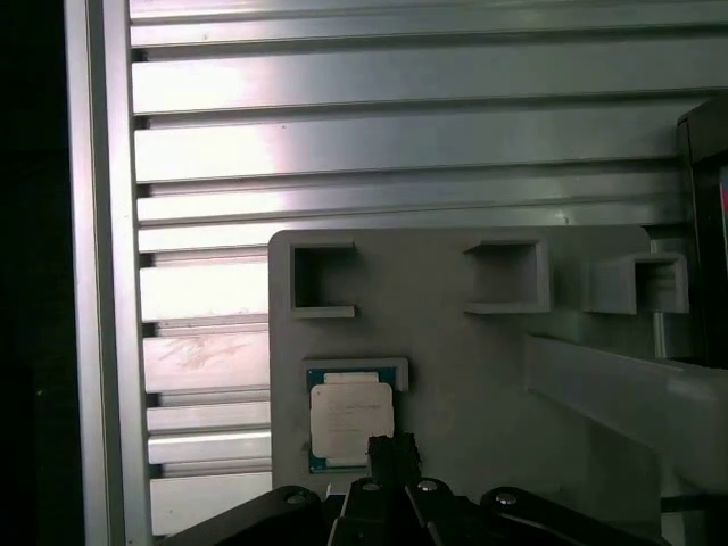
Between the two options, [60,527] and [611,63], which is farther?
[60,527]

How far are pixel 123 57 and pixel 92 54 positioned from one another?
0.017 meters

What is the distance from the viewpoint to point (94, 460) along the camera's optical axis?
0.821 feet

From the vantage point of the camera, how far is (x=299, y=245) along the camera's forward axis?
8.46 inches

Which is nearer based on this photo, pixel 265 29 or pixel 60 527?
pixel 265 29

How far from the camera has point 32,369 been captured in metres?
1.048

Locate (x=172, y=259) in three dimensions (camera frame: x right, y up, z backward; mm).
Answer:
(-109, 10, -259)

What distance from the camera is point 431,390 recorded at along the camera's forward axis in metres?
0.251

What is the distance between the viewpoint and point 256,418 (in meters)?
0.255

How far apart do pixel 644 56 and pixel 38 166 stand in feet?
4.048

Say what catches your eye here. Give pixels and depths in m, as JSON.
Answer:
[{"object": "cpu", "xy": [350, 416], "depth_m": 0.234}]

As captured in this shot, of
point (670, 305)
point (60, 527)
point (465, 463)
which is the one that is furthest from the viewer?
point (60, 527)

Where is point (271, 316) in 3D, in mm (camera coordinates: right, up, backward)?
(-50, -22, -252)

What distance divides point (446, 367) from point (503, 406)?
39 mm

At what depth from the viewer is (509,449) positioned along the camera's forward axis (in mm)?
251

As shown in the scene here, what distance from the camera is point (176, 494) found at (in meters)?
0.252

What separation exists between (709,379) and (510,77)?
204mm

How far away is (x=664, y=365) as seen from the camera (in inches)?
5.55
